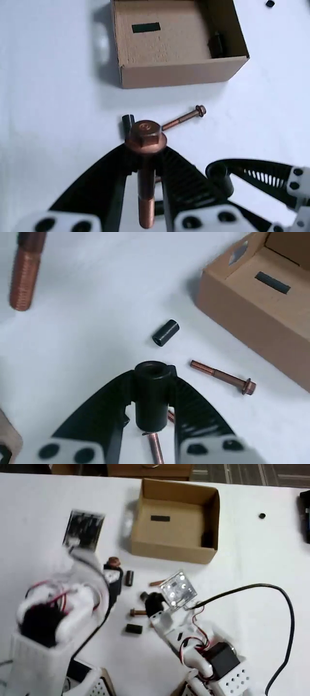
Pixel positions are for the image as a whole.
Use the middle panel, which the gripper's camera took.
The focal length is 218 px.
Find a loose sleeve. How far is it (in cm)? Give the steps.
Location: (165, 333)
Endpoints: (155, 343), (176, 322)
Size in the image = sqrt((176 - 155)**2 + (343 - 322)**2) = 30 px
Physical size ~ 3.7 cm
Depth = focal length * physical size / size in the image = 218 * 3.7 / 30 = 26.9 cm
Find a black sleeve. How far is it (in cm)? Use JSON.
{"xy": [152, 394], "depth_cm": 12.4}
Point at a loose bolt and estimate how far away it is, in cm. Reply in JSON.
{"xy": [223, 377], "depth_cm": 24.7}
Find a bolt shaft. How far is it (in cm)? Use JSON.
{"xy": [156, 450], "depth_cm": 20.6}
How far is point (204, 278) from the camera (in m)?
0.257
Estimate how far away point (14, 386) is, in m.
0.240
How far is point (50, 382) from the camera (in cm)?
24.4
